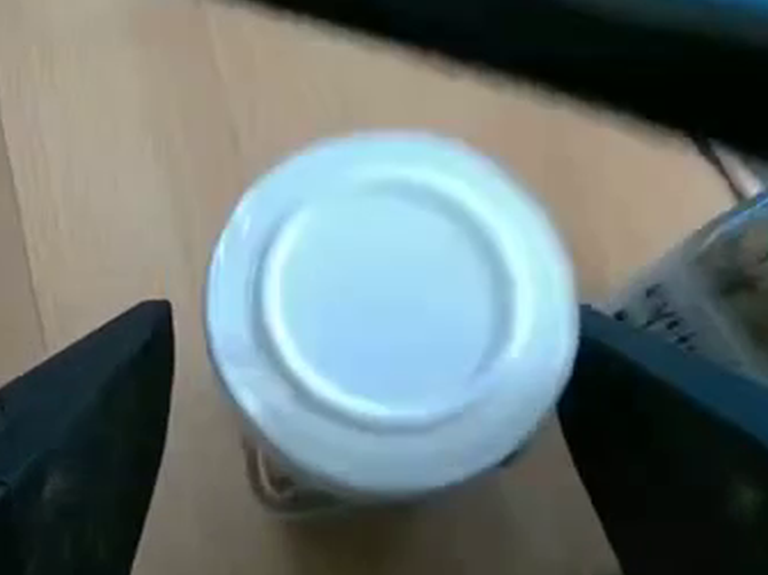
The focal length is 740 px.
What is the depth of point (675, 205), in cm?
21.0
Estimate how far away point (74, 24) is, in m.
0.23
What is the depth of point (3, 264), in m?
0.25
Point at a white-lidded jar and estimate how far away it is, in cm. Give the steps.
Position in the image: (393, 314)
Edge pixels: (206, 346), (575, 285)
Apparent span = √((575 − 206)² + (346 − 285)²) = 374 px
Physical span ≈ 4.6 cm
Depth = focal length × physical span / apparent span = 740 × 4.6 / 374 = 9.1 cm
